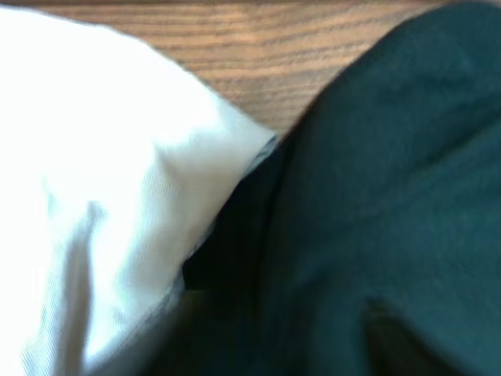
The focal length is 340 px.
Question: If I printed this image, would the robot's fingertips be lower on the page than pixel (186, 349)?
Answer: no

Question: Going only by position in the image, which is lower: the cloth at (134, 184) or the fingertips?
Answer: the fingertips

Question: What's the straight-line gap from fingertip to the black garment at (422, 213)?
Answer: ~103 mm

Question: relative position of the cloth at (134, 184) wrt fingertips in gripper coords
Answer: left 52 mm, then up 21 mm, then forward 37 mm

